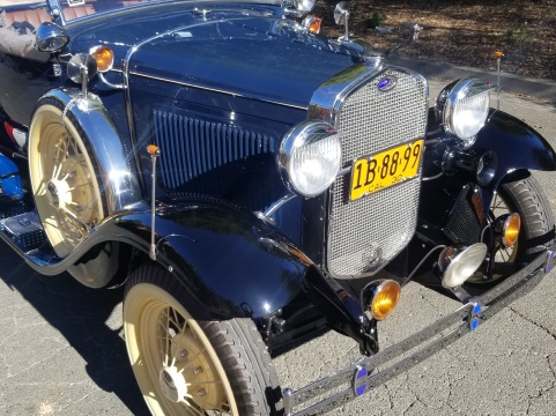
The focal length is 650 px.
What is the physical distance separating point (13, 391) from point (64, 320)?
1.78 ft

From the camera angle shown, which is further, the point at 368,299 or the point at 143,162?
the point at 143,162

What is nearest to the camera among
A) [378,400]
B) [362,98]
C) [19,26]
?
[362,98]

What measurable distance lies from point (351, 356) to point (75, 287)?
163cm

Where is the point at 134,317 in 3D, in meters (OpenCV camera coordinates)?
(-0.56, 0.43, 2.58)

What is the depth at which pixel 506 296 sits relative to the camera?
8.44ft

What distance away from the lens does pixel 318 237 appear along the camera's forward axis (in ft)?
8.44

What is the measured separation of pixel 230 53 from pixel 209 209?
2.53 ft

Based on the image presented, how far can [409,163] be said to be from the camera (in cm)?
273

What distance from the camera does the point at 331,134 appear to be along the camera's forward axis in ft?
7.32

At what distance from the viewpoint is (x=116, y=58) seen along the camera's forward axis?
118 inches

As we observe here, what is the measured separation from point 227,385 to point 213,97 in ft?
3.76

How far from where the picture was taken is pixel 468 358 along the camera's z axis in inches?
121

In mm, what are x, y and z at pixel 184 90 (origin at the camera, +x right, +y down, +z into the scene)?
(-390, -489, 2733)

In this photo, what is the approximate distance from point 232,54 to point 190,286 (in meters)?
1.12

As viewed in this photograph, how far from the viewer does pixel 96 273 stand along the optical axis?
307 cm

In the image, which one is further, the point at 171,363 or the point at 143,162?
the point at 143,162

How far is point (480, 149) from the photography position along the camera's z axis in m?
3.13

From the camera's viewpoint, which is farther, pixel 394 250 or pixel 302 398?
pixel 394 250

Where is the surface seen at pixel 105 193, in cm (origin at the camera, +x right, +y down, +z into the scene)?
(-76, -6, 291)

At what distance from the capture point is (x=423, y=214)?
10.4 ft

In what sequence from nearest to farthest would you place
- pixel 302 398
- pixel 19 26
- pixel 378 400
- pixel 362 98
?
pixel 302 398
pixel 362 98
pixel 378 400
pixel 19 26

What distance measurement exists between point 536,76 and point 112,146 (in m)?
5.88
